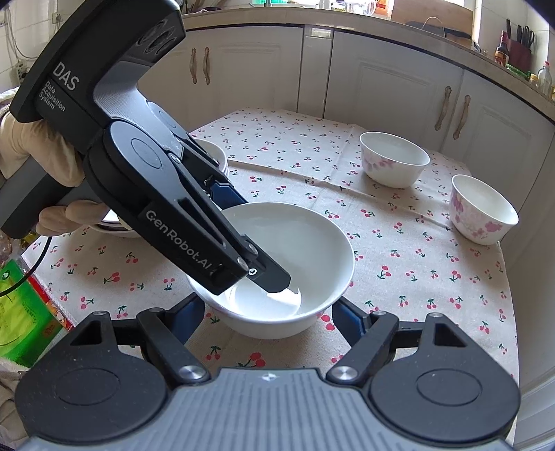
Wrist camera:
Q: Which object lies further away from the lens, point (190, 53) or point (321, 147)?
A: point (190, 53)
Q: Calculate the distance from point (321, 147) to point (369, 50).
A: roughly 41.6 cm
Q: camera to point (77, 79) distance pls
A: roughly 6.3 cm
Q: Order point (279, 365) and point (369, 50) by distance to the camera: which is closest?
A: point (279, 365)
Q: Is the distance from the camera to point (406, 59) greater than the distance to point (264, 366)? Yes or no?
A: yes
